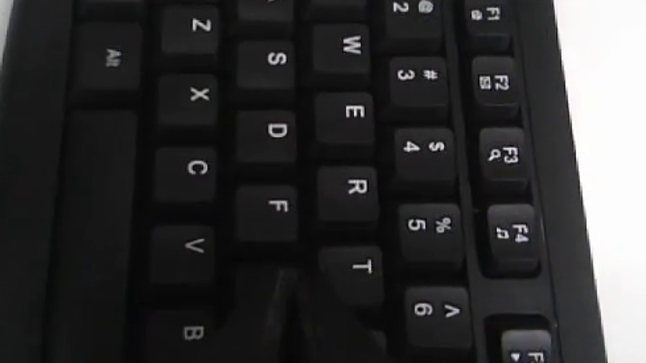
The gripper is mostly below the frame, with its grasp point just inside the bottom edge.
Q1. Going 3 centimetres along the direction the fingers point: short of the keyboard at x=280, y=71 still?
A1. Yes.

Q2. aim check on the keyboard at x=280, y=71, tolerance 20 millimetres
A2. No.

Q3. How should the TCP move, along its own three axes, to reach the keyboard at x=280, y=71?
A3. Left by 0.1 centimetres / up by 4.0 centimetres / forward by 5.8 centimetres.

